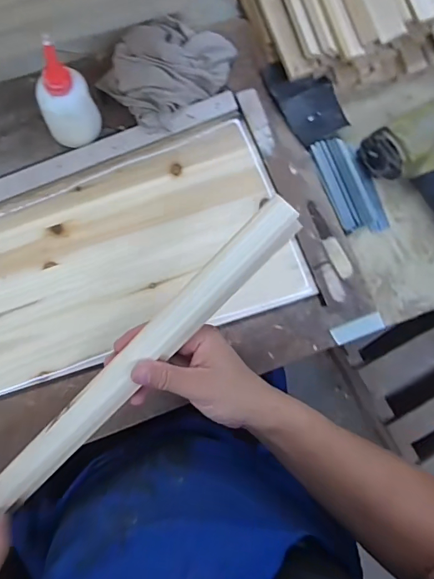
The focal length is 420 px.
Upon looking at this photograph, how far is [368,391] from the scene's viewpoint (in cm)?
115.8

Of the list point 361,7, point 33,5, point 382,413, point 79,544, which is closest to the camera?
point 79,544

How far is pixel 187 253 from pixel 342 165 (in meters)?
0.235

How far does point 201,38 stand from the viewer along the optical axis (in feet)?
1.679

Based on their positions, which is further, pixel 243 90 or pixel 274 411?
pixel 243 90

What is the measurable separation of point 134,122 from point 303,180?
0.227 m

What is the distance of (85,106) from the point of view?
44.5 cm

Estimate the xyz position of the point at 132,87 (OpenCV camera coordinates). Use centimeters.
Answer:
(-10.4, -24.7, 48.2)

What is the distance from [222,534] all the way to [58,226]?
0.353 m

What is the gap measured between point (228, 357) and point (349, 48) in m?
0.394

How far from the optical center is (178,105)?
0.499 metres

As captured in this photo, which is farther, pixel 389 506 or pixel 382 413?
pixel 382 413

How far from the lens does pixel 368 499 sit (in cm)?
41.6

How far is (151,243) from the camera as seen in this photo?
49.2 cm

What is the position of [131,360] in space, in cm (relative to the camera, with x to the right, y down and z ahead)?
(-7.9, 6.0, 37.7)

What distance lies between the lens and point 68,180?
48.7cm

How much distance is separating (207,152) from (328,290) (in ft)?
0.723

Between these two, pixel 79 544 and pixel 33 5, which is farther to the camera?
pixel 33 5

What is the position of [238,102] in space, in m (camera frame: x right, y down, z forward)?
(0.025, -0.240, 0.522)

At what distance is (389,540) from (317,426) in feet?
0.370

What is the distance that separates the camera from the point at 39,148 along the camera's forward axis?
491 millimetres

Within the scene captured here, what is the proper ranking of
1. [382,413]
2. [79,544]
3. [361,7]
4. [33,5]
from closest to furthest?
[79,544], [33,5], [361,7], [382,413]

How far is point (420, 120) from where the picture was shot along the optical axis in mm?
502
